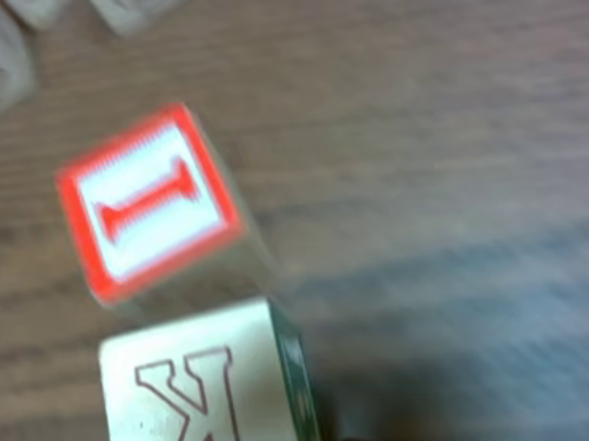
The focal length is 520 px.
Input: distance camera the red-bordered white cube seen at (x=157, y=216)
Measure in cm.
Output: 9.2
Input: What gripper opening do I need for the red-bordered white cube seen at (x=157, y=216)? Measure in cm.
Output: 3.0
